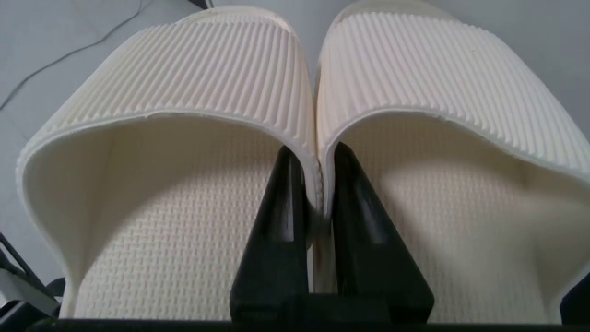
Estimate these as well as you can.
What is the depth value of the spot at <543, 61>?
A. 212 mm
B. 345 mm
A
